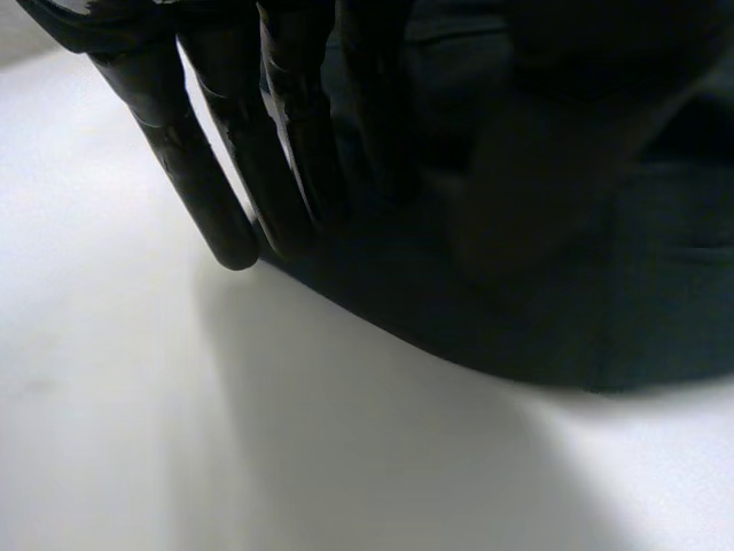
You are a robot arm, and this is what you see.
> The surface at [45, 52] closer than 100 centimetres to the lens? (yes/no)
yes
